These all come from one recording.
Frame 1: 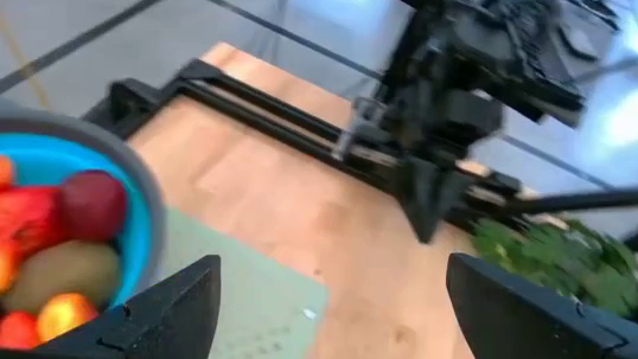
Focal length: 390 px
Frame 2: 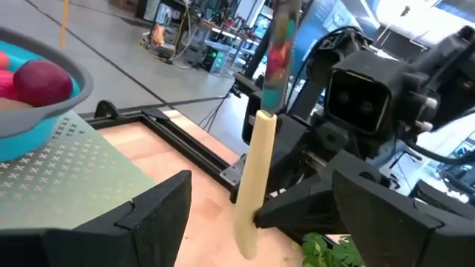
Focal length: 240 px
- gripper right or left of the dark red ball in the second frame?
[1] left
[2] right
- [2]
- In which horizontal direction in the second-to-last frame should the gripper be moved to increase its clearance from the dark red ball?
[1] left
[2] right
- [2]
